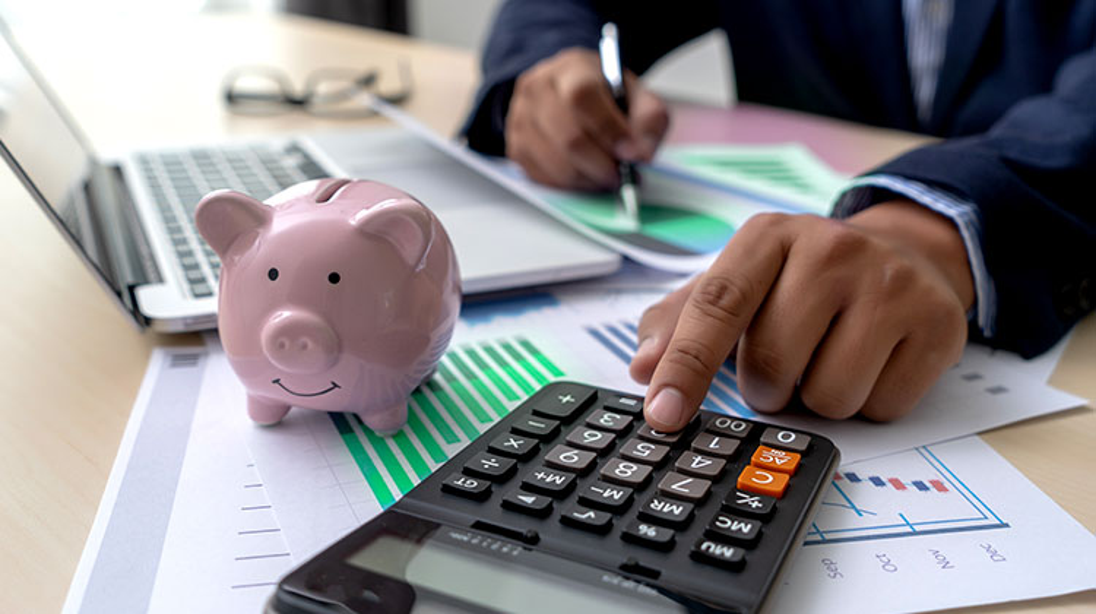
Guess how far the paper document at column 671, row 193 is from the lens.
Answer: approximately 74.5 cm
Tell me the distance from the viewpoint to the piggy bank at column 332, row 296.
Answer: approximately 47.3 cm
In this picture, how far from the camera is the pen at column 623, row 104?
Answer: approximately 78.1 cm
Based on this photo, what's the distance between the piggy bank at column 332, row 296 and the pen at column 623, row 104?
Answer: approximately 35.0 cm
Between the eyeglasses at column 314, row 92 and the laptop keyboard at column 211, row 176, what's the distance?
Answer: approximately 30.1 cm
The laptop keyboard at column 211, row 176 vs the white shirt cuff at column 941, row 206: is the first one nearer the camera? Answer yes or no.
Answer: no
